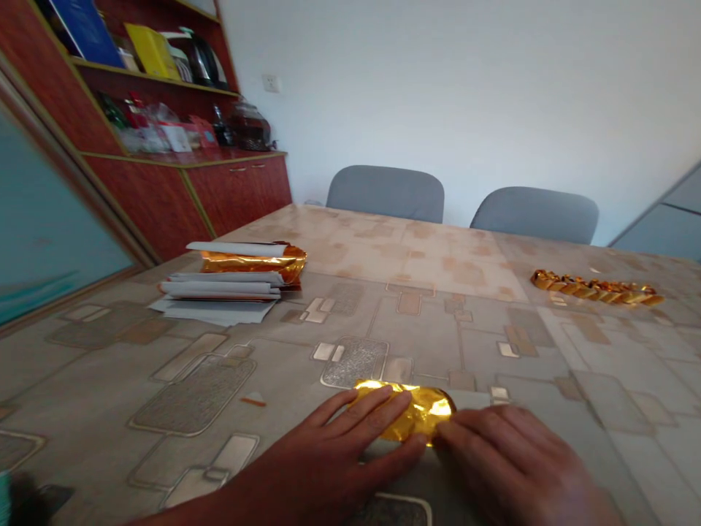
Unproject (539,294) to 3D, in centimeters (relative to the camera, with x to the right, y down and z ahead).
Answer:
(37.0, 8.4, 38.4)

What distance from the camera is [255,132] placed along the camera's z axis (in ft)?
4.853

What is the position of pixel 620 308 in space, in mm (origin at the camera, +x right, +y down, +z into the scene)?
(521, 121, 344)

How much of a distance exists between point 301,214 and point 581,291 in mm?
722

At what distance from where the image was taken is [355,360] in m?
0.284

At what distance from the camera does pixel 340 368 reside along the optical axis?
0.277m

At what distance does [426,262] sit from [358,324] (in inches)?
9.58

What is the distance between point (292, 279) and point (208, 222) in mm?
1097

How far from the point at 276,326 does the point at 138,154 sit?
126.8 cm

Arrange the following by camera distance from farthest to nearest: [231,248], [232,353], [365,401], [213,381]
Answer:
[231,248], [232,353], [213,381], [365,401]

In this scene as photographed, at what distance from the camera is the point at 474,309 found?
351 mm

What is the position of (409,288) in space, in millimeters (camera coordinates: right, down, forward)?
(108, 60, 404)

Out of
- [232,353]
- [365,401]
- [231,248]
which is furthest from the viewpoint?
[231,248]

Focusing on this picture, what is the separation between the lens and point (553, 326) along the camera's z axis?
1.024ft

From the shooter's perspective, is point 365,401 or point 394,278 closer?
point 365,401

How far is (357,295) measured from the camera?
15.40 inches

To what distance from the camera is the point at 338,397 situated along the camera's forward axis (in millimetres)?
235

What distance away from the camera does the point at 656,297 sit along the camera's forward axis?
12.85 inches

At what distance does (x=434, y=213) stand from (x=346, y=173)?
13.39 inches

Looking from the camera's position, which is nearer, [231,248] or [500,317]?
[500,317]

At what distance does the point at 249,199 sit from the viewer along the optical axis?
1.503 metres

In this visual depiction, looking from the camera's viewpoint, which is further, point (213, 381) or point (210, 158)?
point (210, 158)

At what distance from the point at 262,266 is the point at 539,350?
0.458 metres
